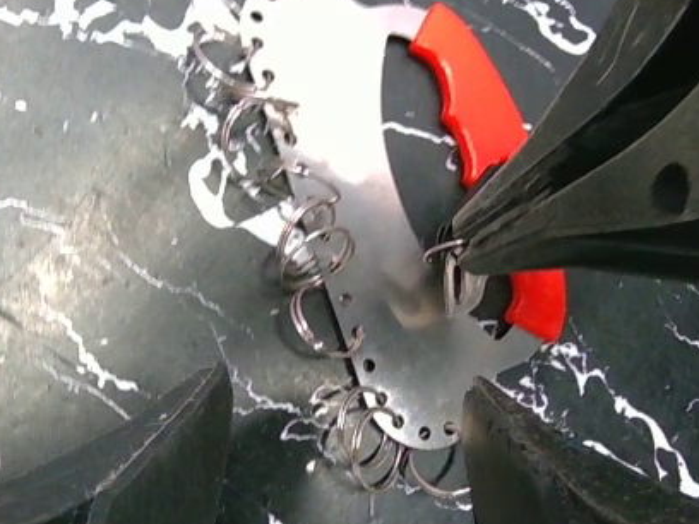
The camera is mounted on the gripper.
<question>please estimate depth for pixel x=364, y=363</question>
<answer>0.194 m.</answer>
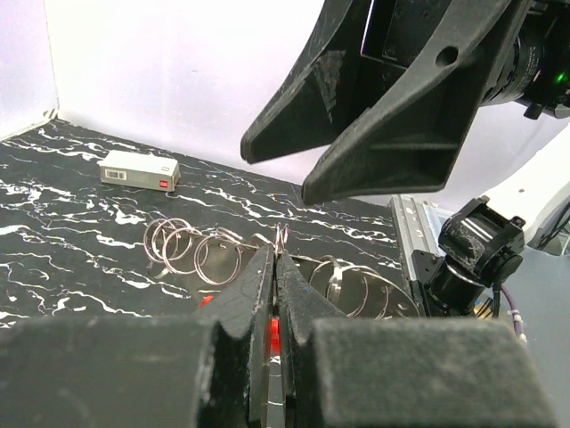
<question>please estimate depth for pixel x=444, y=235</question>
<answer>0.437 m.</answer>
